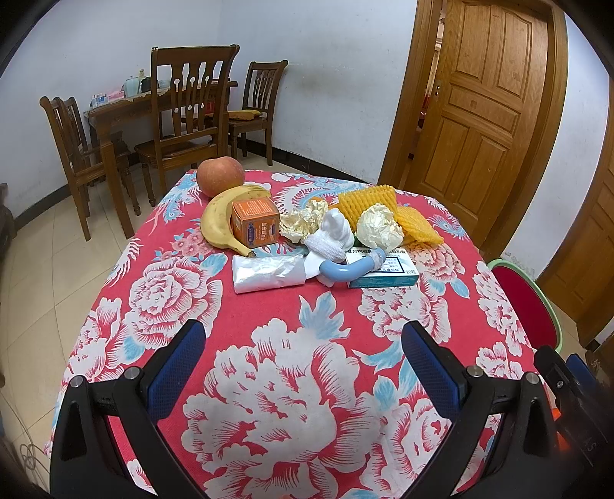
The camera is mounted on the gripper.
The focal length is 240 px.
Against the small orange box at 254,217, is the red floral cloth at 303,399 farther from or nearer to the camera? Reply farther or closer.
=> closer
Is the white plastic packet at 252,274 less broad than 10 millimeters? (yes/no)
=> no
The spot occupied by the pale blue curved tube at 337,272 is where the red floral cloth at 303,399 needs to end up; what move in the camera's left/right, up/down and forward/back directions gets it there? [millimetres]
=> right: 33 millimeters / up: 97 millimeters / forward: 67 millimeters
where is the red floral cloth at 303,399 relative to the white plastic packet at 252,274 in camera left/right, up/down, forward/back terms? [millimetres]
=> right: 50 millimeters / down: 95 millimeters / back: 63 millimeters
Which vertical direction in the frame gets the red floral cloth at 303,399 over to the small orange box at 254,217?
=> up
